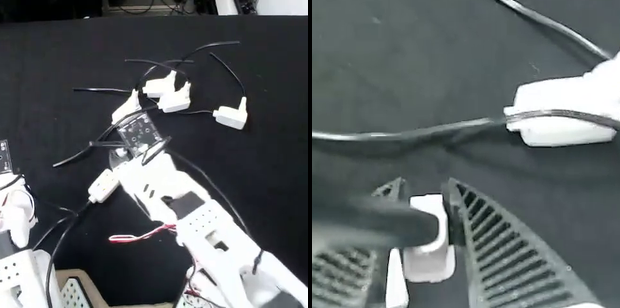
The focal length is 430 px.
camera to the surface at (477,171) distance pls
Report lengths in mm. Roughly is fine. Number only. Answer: 219
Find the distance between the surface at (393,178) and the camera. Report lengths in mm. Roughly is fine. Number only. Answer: 215
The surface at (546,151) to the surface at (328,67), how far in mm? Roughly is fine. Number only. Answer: 133
